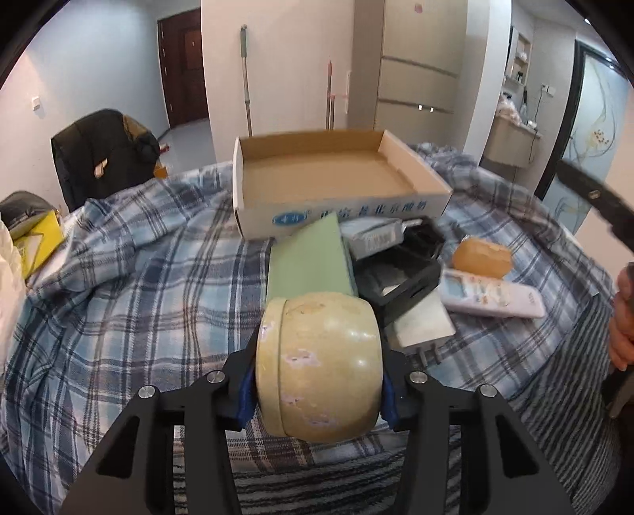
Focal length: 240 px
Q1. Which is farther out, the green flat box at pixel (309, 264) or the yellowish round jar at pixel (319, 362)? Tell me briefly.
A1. It would be the green flat box.

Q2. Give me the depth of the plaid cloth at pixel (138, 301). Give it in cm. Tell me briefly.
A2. Maybe 18.3cm.

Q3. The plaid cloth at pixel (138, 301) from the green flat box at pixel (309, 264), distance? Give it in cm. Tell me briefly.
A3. Around 16.5cm, point to point.

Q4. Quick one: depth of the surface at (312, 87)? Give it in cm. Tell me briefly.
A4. About 127.6cm.

